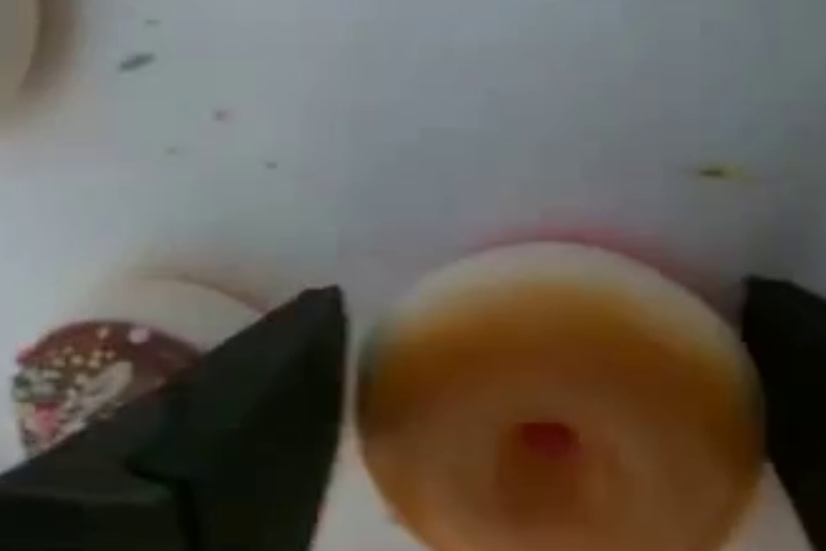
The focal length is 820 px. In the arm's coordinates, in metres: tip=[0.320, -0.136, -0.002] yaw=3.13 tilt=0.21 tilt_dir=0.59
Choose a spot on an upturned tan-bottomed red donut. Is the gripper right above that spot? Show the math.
Upturned tan-bottomed red donut: at (552, 416)
Going straight down, the gripper lands at: (540, 301)
Offset right in the image ≈ 0.003 m
Offset up in the image ≈ -0.002 m
Image right, in the arm's axes = (cos(yaw), sin(yaw)) = (cos(3.13), sin(3.13)) = (-1.000, 0.012)
Image up, in the arm's axes = (-sin(yaw), cos(yaw)) = (-0.012, -1.000)
Move = offset right * image right + offset up * image up = 0.003 * (-1.000, 0.012) + (-0.002) * (-0.012, -1.000) = (-0.003, 0.002) m
Target = tip + move = (0.320, -0.136) + (-0.003, 0.002) = (0.317, -0.134) m
Length of the move = sqrt((-0.003)^2 + 0.002^2) = 0.004 m
Lined up (within 0.02 m)? 0.004 < 0.02, so yes
